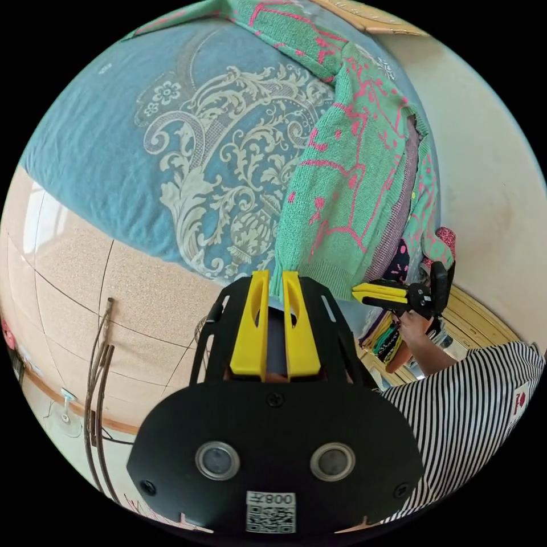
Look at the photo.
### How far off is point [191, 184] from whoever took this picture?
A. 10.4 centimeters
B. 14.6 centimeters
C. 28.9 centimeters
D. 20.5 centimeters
B

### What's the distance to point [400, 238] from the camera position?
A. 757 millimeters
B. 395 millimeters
B

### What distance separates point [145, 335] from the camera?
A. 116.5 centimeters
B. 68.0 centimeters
B

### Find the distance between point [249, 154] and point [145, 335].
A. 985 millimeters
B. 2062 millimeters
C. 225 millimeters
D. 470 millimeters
A

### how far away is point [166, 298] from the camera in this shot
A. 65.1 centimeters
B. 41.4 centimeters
A

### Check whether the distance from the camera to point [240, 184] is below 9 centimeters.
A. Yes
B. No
B

